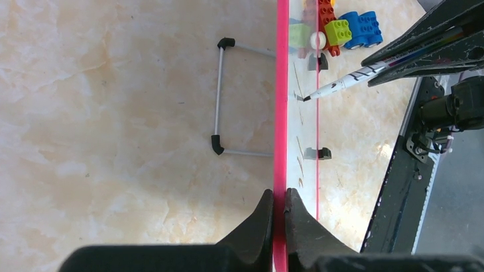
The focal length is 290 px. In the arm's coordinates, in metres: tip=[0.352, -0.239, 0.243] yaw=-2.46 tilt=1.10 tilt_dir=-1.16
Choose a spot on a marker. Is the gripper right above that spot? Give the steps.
Marker: pixel (368, 72)
Spot straight below the gripper: (191, 201)
Error right in the image ≈ 0.088 m
Error up in the image ≈ 0.100 m
Image right, in the arm's axes = (cos(yaw), sin(yaw)) = (cos(-2.46), sin(-2.46)) = (-0.777, -0.630)
Image up, in the arm's axes = (-sin(yaw), cos(yaw)) = (0.630, -0.777)
Move = error right × image right + error up × image up = 0.088 × (-0.777, -0.630) + 0.100 × (0.630, -0.777) = (-0.005, -0.133) m
Goal = tip + move = (0.352, -0.239) + (-0.005, -0.133) = (0.347, -0.372) m
Distance to move = √((-0.005)² + (-0.133)²) = 0.133 m
Lined up (within 0.02 m)? 0.133 ≥ 0.02, so no
